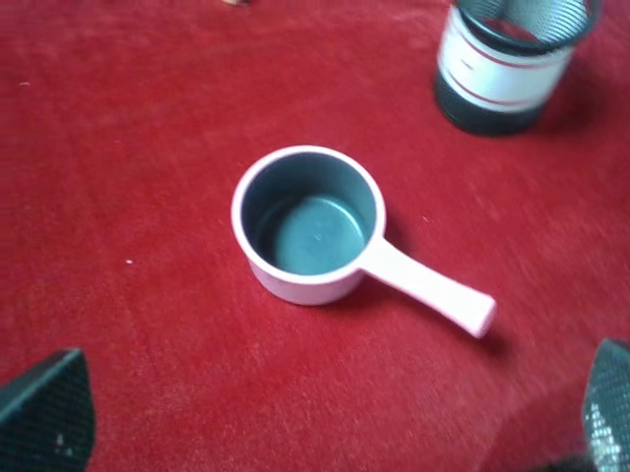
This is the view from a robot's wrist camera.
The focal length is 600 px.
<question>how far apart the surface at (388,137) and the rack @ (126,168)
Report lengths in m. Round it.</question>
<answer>I can't answer that: there isn't a rack in the photo.</answer>
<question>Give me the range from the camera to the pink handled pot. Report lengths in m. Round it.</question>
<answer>about 0.39 m</answer>
